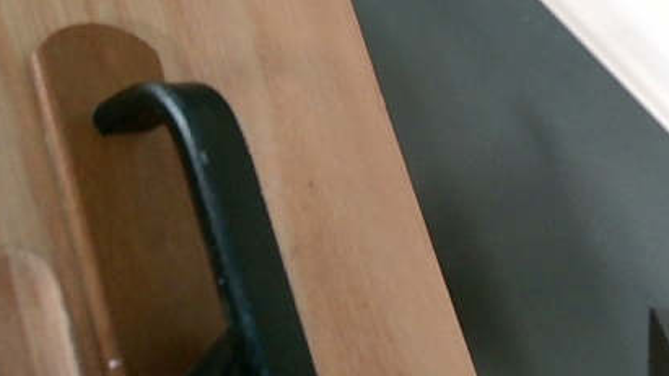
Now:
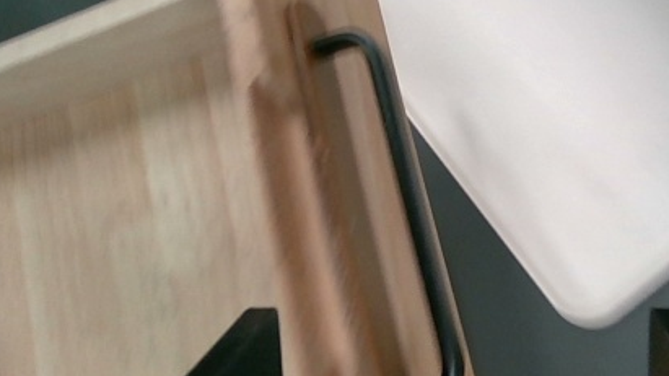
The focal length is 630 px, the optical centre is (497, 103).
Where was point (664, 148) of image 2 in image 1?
out of view
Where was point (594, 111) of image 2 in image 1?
out of view
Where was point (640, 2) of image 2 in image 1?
out of view
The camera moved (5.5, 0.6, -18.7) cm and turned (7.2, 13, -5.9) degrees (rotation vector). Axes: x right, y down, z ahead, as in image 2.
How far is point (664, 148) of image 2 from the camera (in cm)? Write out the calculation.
Match in image 1: out of view, so can't triangulate
Depth by eye: about 49.4 cm
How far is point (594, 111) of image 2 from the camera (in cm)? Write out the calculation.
Match in image 1: out of view, so can't triangulate
Depth by eye: about 51.1 cm
